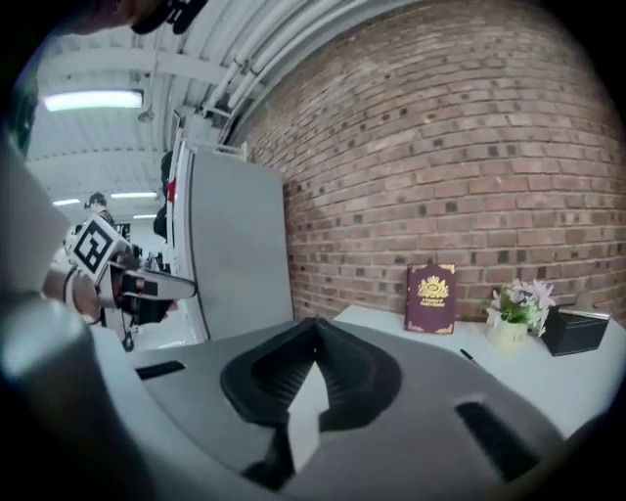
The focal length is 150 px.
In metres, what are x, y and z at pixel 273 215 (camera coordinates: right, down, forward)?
(-0.225, -0.161, 0.785)

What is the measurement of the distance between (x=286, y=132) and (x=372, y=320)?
3.999 feet

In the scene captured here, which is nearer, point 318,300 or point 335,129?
point 335,129

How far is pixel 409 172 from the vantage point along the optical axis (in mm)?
458

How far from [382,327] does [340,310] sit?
0.280 m

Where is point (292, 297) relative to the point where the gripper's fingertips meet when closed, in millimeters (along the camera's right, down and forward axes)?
(-138, 307, 851)

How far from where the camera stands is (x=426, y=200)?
0.432 m

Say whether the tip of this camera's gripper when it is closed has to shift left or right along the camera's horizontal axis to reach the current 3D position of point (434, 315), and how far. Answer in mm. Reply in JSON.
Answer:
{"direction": "right", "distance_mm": 376}

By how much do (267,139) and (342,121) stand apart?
72.6 centimetres

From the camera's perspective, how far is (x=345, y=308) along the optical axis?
690 mm

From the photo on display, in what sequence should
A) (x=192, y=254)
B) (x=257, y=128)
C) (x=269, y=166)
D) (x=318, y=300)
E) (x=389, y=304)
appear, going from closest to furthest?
(x=192, y=254)
(x=389, y=304)
(x=318, y=300)
(x=269, y=166)
(x=257, y=128)

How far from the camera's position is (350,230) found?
646mm

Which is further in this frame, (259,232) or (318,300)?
(318,300)

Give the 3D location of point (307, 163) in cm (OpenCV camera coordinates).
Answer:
(-3.8, -46.2, 77.6)

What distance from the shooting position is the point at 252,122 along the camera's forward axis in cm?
120.5

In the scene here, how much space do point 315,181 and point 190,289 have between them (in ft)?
2.405

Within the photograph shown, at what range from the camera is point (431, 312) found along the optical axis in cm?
35.9

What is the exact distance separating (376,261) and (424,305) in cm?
25.0

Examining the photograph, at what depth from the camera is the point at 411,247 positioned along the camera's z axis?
484 mm

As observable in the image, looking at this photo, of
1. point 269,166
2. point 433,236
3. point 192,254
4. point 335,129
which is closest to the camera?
point 433,236

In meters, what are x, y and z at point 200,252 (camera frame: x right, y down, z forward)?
(-0.456, 0.032, 0.501)

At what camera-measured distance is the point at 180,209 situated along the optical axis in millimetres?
435

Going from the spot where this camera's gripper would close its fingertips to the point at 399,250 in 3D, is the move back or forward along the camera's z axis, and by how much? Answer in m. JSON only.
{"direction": "forward", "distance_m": 0.408}

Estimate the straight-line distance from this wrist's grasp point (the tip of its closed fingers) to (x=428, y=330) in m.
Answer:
0.477

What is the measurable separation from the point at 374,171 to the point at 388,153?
0.096 metres

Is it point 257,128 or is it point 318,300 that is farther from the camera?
point 257,128

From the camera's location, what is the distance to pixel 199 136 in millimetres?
1372
